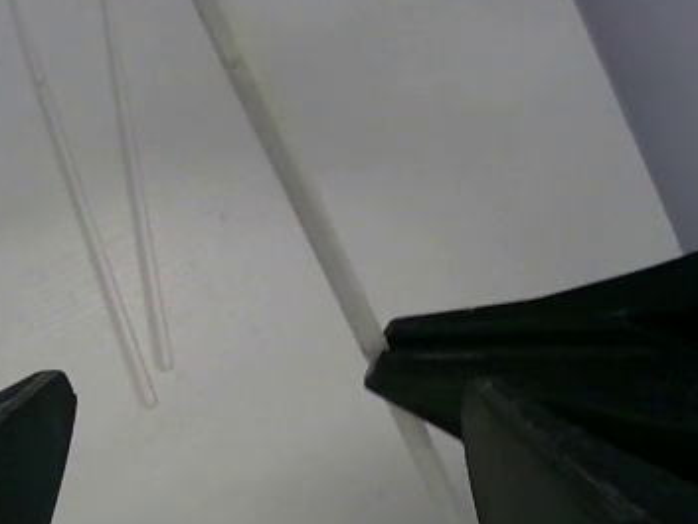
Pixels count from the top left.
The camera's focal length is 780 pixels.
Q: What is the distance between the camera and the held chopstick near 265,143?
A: It's roughly 47.8 centimetres from the lens.
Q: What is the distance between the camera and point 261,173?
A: It's roughly 47.1 centimetres from the lens.
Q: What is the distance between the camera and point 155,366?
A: It's roughly 41.0 centimetres from the lens.
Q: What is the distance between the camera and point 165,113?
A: It's roughly 44.5 centimetres from the lens.
